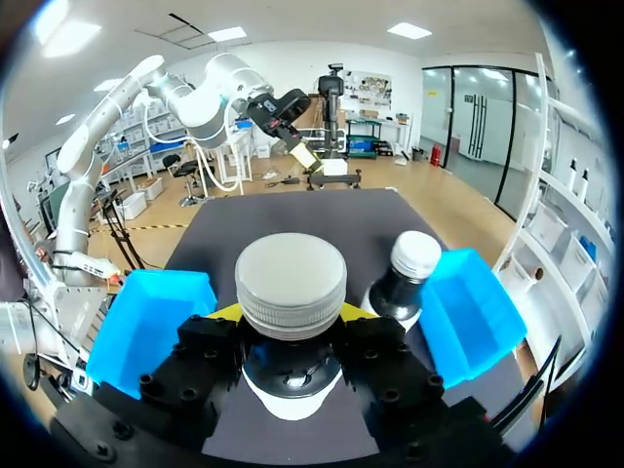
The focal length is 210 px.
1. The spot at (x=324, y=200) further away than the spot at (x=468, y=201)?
No.
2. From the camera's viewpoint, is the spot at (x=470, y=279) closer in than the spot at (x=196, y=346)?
No.
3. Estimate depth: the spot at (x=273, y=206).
0.60 m or so.
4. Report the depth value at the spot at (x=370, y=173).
Maybe 2.98 m.
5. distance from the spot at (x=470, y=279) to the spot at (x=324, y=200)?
It's about 0.47 m.
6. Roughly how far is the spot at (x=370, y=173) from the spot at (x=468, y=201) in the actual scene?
approx 1.61 m
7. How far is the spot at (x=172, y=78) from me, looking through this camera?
That's 0.44 m.
